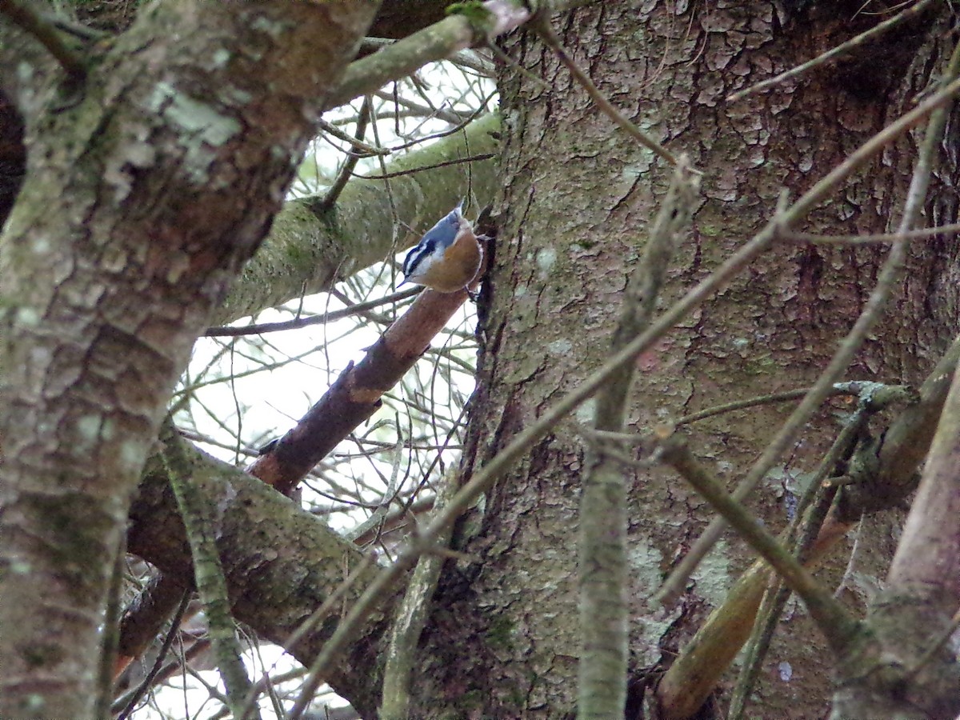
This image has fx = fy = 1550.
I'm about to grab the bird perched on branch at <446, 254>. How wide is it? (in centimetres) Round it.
Roughly 6 cm.
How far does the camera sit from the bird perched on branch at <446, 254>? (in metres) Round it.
Roughly 1.43 m.
